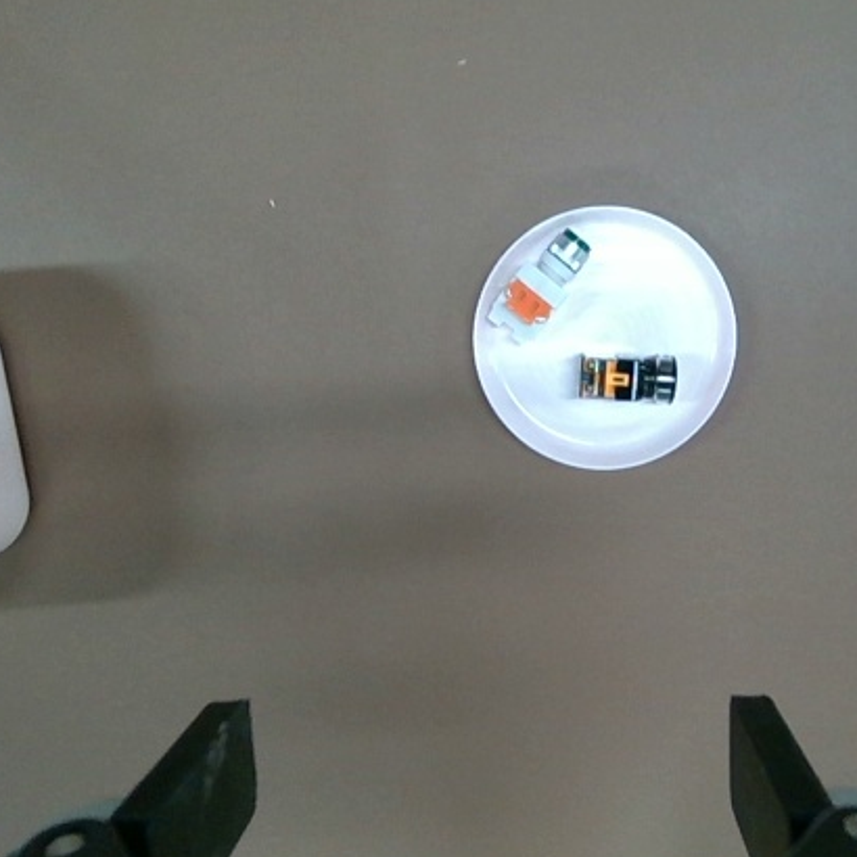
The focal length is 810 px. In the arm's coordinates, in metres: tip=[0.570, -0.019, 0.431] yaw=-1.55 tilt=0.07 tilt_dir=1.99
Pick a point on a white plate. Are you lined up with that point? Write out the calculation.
White plate: at (649, 295)
Going straight down, the gripper lands at: (559, 417)
Gap right in the image ~ 0.064 m
Gap up in the image ~ 0.087 m
Image right, in the arm's axes = (cos(yaw), sin(yaw)) = (cos(-1.55), sin(-1.55)) = (0.021, -1.000)
Image up, in the arm's axes = (-sin(yaw), cos(yaw)) = (1.000, 0.021)
Move = gap right * image right + gap up * image up = 0.064 * (0.021, -1.000) + 0.087 * (1.000, 0.021) = (0.088, -0.062) m
Target = tip + move = (0.570, -0.019) + (0.088, -0.062) = (0.658, -0.081) m
Length of the move = sqrt(0.088**2 + (-0.062)**2) = 0.108 m
Lined up (within 0.02 m)? 0.108 >= 0.02, so no
